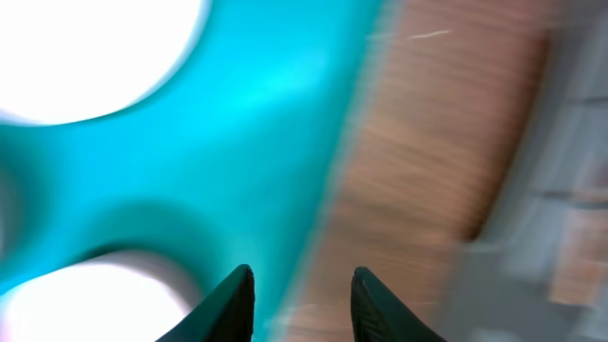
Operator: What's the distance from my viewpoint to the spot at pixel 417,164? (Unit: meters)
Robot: 0.22 m
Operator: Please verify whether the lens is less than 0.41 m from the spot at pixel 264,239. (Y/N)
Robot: Y
